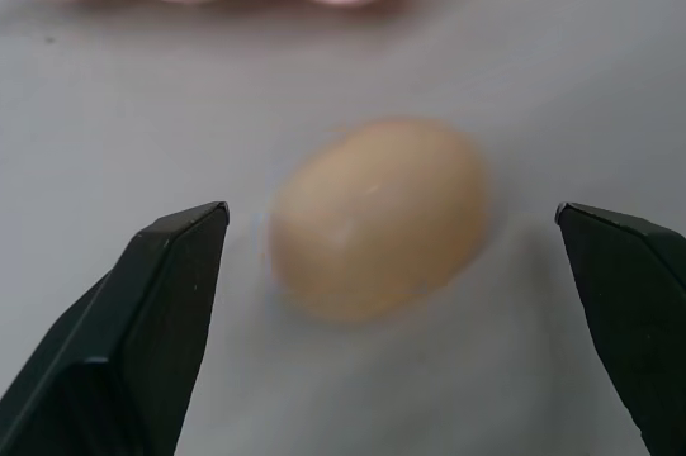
need width of the egg at column 378, row 221
I'd say 0.05 m.

